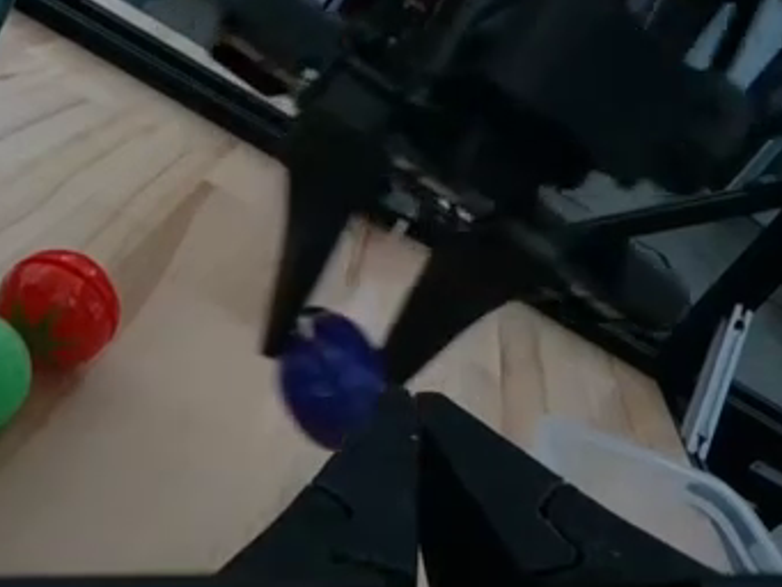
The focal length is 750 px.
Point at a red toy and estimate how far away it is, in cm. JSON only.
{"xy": [58, 296], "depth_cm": 32.6}
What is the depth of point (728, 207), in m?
0.67
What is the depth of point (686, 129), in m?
0.19
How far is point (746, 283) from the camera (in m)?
0.70
